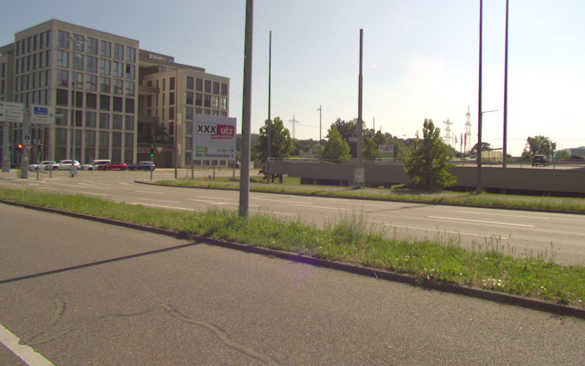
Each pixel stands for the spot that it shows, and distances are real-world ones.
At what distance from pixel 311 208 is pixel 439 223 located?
5.70m

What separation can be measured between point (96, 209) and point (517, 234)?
34.8 ft

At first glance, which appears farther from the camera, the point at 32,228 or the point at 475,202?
the point at 475,202

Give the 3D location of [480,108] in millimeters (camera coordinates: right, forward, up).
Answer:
(9921, 22491, 3812)

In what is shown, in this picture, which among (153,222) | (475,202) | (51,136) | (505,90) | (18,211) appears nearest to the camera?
(153,222)

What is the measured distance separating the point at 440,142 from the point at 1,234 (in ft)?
69.8

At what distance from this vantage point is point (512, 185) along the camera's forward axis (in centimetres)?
2664

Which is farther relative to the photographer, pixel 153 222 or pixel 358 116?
pixel 358 116

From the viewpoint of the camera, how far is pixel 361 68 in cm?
2688

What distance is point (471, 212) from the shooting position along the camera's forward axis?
15.3m

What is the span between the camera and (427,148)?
2577 cm

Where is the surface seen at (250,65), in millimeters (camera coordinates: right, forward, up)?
(-792, 8334, 2185)

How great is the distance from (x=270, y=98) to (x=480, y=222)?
23344 mm

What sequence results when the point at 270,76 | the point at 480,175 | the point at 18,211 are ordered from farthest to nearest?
the point at 270,76, the point at 480,175, the point at 18,211

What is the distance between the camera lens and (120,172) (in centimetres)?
6864

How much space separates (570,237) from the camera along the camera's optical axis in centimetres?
934

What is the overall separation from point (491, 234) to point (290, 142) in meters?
46.2

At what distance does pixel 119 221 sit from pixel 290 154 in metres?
47.2

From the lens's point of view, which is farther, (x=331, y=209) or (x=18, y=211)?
(x=331, y=209)

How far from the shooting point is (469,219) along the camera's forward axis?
1251 cm

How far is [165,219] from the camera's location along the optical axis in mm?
9780

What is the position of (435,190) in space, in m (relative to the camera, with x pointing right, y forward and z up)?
(8.27, 25.16, -0.42)

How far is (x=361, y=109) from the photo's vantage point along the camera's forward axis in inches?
1061
